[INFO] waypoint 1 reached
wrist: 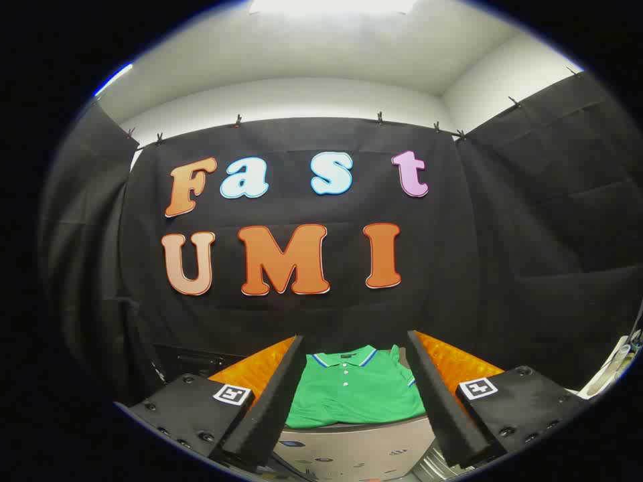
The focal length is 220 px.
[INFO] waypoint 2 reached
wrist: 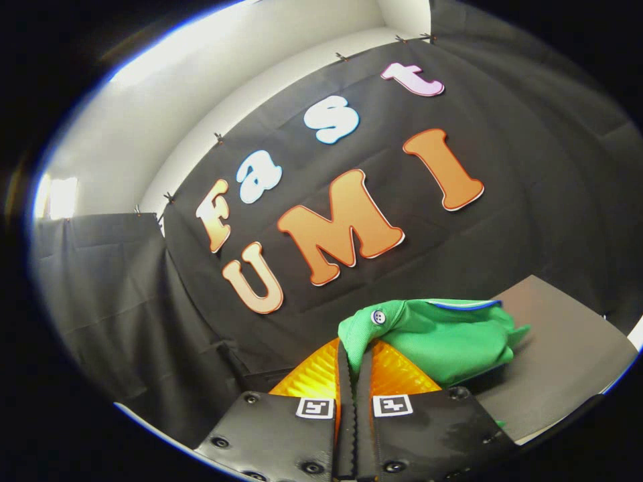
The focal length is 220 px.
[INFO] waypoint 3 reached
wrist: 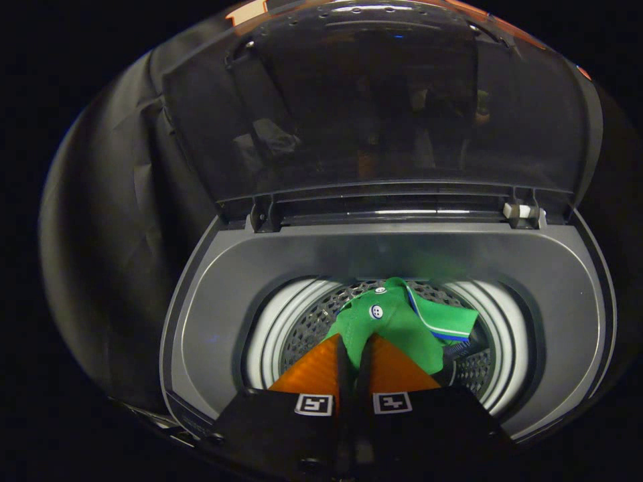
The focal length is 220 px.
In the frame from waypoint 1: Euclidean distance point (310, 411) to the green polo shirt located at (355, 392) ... 10.4 cm
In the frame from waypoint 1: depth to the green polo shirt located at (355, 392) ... 32.1 cm
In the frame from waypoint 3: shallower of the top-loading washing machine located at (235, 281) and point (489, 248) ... Point (489, 248)
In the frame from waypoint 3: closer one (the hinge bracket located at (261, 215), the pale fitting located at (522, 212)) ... The pale fitting
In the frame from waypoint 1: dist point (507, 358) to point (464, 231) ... 83.7 cm
